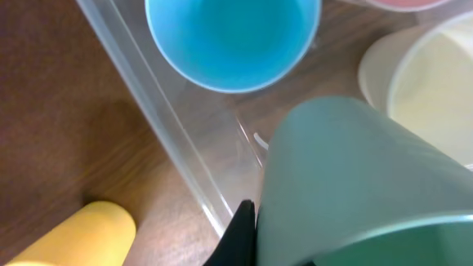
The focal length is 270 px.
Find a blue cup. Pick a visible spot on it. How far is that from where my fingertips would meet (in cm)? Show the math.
Where the fingertips would meet: pixel (260, 213), depth ≈ 9.5 cm
Blue cup: pixel (233, 20), depth ≈ 19.5 cm
Forward = object depth − fingertip depth = 19.5 − 9.5 = 10.0 cm
Right of the fingertips ≈ -2.1 cm
Down from the fingertips ≈ -10.7 cm
Distance = √(forward² + right² + down²) = √(10.0² + (-2.1)² + (-10.7)²) = 14.8 cm
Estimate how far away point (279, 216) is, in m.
0.072
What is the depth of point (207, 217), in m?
0.255
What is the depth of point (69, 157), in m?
0.243
